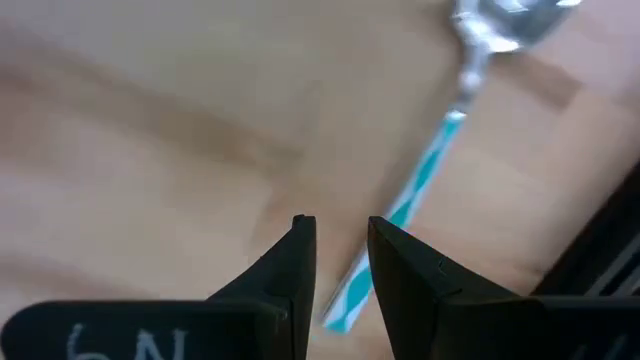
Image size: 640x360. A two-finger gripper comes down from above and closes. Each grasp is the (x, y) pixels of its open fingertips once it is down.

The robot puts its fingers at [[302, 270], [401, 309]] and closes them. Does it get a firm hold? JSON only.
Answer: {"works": true}

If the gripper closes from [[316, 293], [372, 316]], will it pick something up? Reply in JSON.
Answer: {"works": true}

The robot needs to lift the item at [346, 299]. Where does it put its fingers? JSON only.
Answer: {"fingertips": [[319, 283], [381, 304]]}

